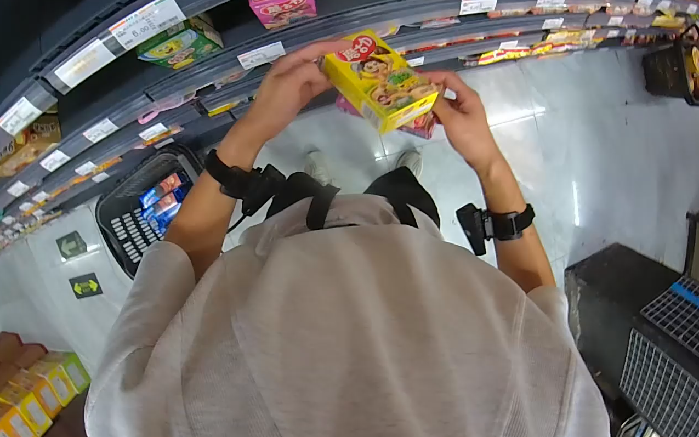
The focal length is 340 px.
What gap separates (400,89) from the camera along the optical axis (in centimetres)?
36.7

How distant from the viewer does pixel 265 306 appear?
0.225 meters

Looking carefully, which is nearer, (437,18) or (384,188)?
(437,18)

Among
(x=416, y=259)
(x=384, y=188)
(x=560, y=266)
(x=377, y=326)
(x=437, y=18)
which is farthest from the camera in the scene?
(x=560, y=266)

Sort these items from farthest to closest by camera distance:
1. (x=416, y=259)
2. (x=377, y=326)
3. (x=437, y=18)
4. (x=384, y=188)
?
(x=384, y=188) → (x=437, y=18) → (x=416, y=259) → (x=377, y=326)

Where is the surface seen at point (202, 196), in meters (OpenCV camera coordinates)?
(-0.171, -0.025, 0.366)

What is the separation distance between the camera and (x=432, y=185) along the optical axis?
65.02 inches

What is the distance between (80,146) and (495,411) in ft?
2.748

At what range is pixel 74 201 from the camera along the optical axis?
4.533 ft

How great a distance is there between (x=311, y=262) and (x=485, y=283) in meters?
0.168

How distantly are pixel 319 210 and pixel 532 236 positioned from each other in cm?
31.6

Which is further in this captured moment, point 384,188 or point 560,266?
point 560,266

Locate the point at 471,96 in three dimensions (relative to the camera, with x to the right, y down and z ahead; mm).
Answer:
(157, -154, 391)

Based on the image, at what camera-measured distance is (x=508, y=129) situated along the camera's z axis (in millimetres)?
1588

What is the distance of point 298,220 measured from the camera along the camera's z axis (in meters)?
0.520

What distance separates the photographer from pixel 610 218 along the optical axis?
1.780m

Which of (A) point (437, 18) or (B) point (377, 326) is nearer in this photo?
(B) point (377, 326)

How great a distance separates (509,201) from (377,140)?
1142 mm

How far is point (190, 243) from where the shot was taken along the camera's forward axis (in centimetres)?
36.8

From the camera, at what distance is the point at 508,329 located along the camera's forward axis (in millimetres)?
242

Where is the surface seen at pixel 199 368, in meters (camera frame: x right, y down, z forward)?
(-0.094, 0.097, 0.184)

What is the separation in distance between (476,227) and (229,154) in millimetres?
327

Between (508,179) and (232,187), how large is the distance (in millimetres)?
338
